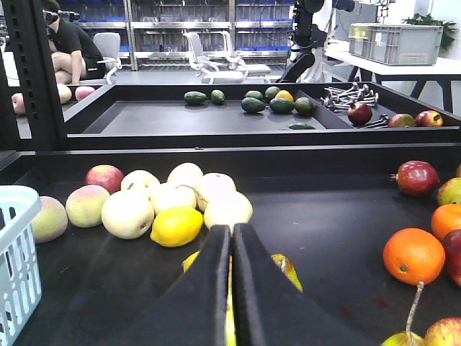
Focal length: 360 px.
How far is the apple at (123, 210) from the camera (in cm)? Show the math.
Physical size ≈ 8.6 cm
Endpoints: (109, 196), (145, 232)
Size in pixels = √((145 − 109)² + (232 − 196)²) = 51 px
Depth = focal length × physical size ÷ size in pixels = 360 × 8.6 ÷ 51 = 60.7 cm
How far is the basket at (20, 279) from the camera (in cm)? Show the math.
Physical size ≈ 17.5 cm
Endpoints: (20, 186), (20, 331)
Size in pixels = 331 − 186 = 145 px
Depth = focal length × physical size ÷ size in pixels = 360 × 17.5 ÷ 145 = 43.4 cm
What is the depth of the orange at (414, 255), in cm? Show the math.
Physical size ≈ 7.7 cm
Endpoints: (402, 280), (426, 231)
Size in pixels = √((426 − 402)² + (280 − 231)²) = 55 px
Depth = focal length × physical size ÷ size in pixels = 360 × 7.7 ÷ 55 = 50.4 cm
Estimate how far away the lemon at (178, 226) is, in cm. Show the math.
Physical size ≈ 8.0 cm
Endpoints: (153, 226), (201, 226)
Size in pixels = 201 − 153 = 48 px
Depth = focal length × physical size ÷ size in pixels = 360 × 8.0 ÷ 48 = 60.0 cm
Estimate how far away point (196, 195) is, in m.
0.67
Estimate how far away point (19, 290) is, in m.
0.42
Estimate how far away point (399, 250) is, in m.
0.50
